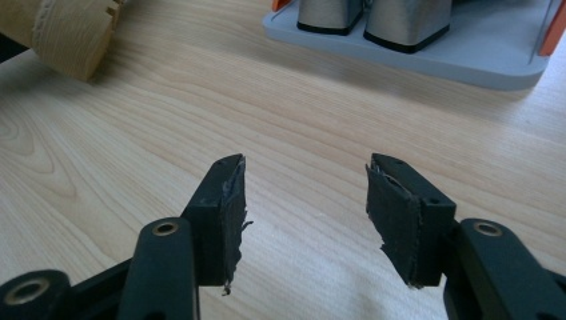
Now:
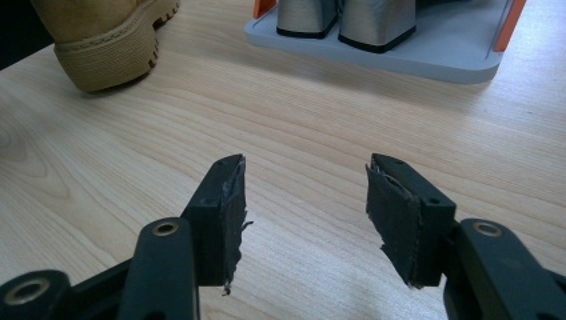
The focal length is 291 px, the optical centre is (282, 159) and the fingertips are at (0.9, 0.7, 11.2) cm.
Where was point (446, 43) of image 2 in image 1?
[484, 44]
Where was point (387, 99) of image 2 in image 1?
[417, 104]
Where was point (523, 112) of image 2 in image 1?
out of view
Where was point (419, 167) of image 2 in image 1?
[453, 182]
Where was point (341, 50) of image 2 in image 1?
[366, 48]
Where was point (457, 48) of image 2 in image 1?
[496, 51]
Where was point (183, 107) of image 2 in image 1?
[197, 104]
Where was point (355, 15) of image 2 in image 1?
[385, 11]
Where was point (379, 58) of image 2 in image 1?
[409, 58]
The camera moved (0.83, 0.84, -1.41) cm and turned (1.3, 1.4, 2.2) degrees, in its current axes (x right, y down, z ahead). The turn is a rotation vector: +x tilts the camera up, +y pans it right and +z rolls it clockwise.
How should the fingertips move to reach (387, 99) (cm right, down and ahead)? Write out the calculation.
Same point in image 1: (417, 104)
Lens distortion: small
Without the rotation = (417, 104) rotated by (-1.3, -1.4, -2.2) degrees = (406, 106)
Parallax in x = 406 - 387 = 19 px
Pixels from centre = 406 - 282 = 124 px
Depth = (focal length × move right - pixels from centre × move ahead) / parallax = (291 × 0.83 - 124 × (-1.41)) / 19 = (241.53 - (-174.84)) / 19 = 416.37 / 19 = 21.9 cm
Right of the camera = (x - centre x) × depth / focal length = (387 - 282) × 21.9 / 291 = 7.9 cm
Down from the camera = (y - centre y) × depth / focal length = (99 - 159) × 21.9 / 291 = -4.5 cm
From the fingertips = (right, down, depth) - fingertips = (7.9, -4.5, 21.9) - (0.9, 0.7, 11.2) = (7.0, -5.2, 10.7) cm
Between the fingers? no
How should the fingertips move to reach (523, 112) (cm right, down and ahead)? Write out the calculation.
Same point in image 1: out of view, so can't triangulate
Estimated depth ≈ 19.2 cm
Right of the camera ≈ 16.1 cm
Down from the camera ≈ -3.1 cm
From the fingertips = (right, down, depth) - fingertips = (16.1, -3.1, 19.2) - (0.9, 0.7, 11.2) = (15.2, -3.8, 8.0) cm
Between the fingers? no
